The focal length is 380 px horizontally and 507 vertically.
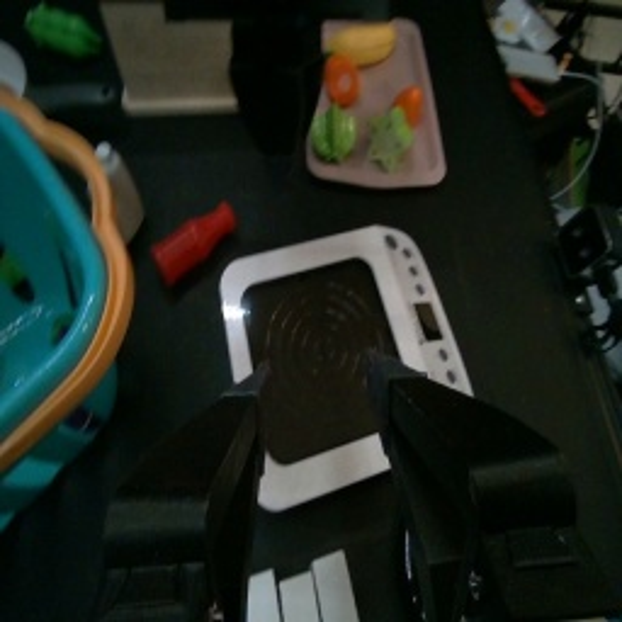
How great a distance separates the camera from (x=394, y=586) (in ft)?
0.941

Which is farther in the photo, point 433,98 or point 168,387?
point 433,98

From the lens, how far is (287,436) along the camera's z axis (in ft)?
0.965

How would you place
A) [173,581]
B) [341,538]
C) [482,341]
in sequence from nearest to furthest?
1. [173,581]
2. [341,538]
3. [482,341]

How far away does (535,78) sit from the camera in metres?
0.825

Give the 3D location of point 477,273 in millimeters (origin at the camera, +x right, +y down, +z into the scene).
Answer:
(171, -31, 394)

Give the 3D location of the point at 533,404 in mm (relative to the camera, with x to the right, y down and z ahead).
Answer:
(204, 63, 349)

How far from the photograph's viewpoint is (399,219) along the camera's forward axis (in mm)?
411

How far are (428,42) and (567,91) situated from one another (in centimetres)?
52.0

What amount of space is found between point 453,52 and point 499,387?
0.358m

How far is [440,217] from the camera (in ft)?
1.365

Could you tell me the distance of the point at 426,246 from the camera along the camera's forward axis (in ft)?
1.316

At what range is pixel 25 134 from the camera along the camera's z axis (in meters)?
0.236

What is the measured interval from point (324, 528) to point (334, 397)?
0.077m

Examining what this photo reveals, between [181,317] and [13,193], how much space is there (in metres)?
0.142

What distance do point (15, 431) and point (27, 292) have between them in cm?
20.8

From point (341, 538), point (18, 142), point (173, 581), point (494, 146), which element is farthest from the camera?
point (494, 146)

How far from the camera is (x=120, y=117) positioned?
430 mm

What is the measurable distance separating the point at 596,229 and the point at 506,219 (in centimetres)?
8.3

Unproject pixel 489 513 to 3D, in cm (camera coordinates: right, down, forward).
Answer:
(3.3, 2.8, 7.1)

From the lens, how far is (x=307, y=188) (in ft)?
1.366

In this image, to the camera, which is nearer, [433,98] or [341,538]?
[341,538]

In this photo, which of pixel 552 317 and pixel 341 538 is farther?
pixel 552 317
